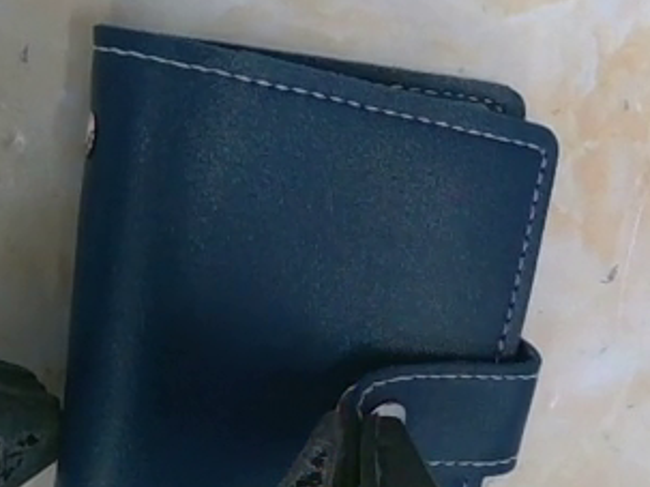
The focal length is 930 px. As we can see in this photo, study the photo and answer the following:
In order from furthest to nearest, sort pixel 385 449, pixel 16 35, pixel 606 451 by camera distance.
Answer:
pixel 606 451 > pixel 16 35 > pixel 385 449

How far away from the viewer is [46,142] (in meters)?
0.150

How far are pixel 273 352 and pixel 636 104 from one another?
84 millimetres

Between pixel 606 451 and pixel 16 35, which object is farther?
pixel 606 451

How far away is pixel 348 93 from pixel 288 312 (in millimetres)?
36

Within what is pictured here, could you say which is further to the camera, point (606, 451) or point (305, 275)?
point (606, 451)

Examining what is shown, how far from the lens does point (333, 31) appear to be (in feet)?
0.518

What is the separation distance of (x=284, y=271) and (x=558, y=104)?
2.43 inches

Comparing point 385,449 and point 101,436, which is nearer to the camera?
point 385,449

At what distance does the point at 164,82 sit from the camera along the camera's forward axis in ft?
0.459

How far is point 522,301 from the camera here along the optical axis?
16.0cm

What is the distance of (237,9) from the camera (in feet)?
0.503

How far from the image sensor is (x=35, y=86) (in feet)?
0.486

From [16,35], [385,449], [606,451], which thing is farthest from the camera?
[606,451]

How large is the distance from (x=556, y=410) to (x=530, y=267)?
38 millimetres

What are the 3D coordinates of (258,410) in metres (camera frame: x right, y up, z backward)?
(-0.011, -0.028, -0.153)

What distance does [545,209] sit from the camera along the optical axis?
15.9cm

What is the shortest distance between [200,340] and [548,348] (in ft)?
0.231

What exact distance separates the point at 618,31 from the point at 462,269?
56 millimetres

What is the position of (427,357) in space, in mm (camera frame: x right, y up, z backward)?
(18, -19, -156)

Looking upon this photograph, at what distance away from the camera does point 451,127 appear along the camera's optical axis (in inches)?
5.91

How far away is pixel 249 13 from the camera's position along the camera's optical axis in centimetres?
15.4

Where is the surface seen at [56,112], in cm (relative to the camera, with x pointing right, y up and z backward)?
(-4.1, 2.0, -14.9)
